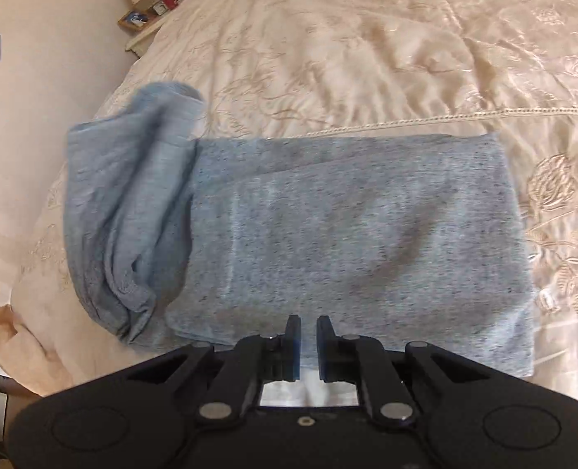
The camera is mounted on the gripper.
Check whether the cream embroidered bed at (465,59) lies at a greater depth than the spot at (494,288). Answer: Yep.
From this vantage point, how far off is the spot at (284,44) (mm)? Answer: 389 millimeters.
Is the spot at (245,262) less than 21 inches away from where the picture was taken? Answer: Yep.
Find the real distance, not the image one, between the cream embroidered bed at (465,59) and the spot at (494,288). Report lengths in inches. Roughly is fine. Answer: 9 inches.
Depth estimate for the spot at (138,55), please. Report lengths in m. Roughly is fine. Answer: 1.55 meters.
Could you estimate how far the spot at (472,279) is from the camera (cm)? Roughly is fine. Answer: 17 centimeters.
